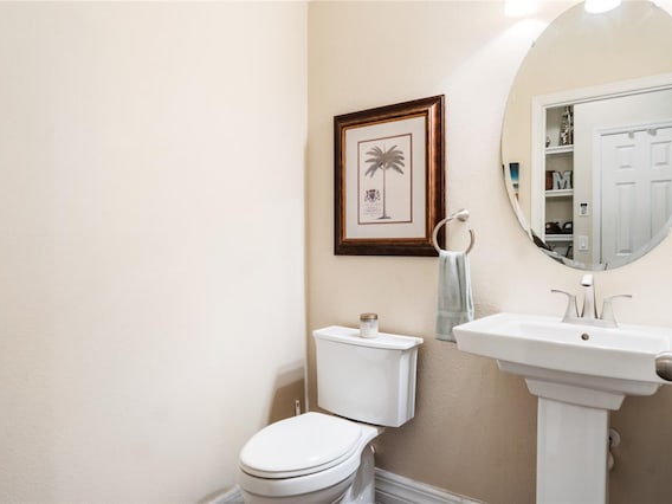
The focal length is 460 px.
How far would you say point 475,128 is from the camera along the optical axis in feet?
5.94

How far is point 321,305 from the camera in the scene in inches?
89.9

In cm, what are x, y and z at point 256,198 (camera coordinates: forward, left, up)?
(203, 35, 24)

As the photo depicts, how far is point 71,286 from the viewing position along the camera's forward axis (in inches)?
55.6

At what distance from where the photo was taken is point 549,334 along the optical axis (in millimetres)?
1496

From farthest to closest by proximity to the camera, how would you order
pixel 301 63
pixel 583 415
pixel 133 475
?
pixel 301 63 → pixel 133 475 → pixel 583 415

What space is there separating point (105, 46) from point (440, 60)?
4.09ft

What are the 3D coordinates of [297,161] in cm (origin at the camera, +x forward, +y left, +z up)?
(227, 19, 45)

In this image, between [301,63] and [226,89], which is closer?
[226,89]

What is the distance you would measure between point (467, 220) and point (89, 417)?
1499 millimetres

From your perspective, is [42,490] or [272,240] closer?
[42,490]

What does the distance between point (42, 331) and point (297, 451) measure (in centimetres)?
86

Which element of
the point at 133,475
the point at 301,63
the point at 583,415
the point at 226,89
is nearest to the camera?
the point at 583,415

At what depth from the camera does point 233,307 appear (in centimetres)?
192

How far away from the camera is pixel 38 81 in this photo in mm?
1336

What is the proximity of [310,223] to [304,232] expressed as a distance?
57mm

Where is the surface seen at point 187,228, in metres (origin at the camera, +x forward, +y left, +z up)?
(1.74, 0.56, 0.09)

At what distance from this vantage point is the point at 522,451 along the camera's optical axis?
1.69 meters

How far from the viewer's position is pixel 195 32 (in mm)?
1764

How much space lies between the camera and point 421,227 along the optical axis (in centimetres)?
194

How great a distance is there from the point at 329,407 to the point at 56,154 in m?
1.38

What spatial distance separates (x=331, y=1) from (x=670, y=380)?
7.03 ft

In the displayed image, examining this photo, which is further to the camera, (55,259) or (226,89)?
(226,89)
